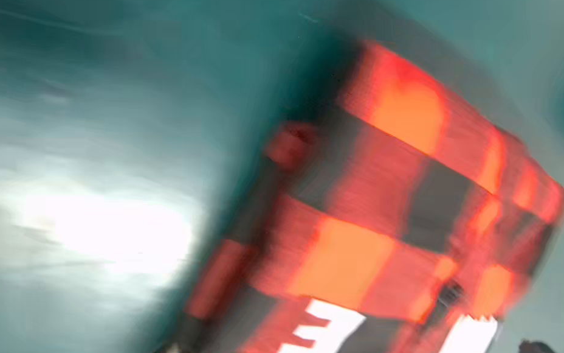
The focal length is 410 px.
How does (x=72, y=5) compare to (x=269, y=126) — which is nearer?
(x=72, y=5)

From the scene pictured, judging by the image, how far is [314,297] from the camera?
17.1 cm

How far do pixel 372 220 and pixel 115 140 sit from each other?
0.097 m

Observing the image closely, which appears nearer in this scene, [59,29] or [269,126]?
[59,29]

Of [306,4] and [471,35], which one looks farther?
[471,35]

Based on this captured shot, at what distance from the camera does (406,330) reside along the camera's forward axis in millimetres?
206

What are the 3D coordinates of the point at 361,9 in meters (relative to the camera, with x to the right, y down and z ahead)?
(0.033, -0.065, 0.163)

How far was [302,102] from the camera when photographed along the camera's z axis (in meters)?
0.172

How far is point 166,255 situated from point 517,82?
0.221 meters

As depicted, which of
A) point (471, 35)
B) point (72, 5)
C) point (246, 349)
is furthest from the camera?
point (471, 35)

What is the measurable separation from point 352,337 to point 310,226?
66 millimetres

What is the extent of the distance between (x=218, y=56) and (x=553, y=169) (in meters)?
0.305

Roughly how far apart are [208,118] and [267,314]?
0.075m

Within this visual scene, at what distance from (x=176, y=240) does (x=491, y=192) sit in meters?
0.149

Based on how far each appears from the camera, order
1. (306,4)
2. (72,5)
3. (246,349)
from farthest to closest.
1. (246,349)
2. (306,4)
3. (72,5)

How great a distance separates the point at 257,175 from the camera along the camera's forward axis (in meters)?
0.178

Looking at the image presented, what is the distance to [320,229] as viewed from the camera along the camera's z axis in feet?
0.515

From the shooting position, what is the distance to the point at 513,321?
42.7 cm

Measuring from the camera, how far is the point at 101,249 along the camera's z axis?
0.534ft

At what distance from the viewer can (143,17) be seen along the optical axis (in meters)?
0.132

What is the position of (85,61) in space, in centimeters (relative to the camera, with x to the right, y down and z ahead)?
(-5.7, -3.2, 13.1)

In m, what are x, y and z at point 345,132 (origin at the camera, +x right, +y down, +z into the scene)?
(0.024, -0.015, 0.147)

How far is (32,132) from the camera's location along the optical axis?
135 mm
